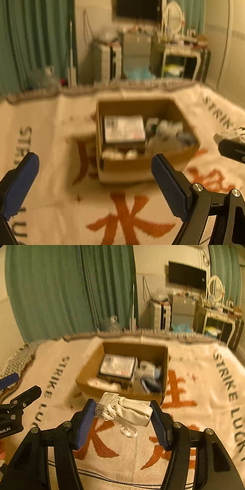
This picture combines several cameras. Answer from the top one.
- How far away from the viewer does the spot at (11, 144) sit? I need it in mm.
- Around 344 mm.
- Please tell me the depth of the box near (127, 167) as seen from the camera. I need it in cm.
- Around 26.2 cm.
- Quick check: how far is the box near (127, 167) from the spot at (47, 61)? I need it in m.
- Around 2.085 m.
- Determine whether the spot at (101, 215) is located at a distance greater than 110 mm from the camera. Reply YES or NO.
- YES.
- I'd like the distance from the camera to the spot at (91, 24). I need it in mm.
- Around 1696 mm.
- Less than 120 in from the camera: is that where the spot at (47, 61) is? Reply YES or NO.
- YES.
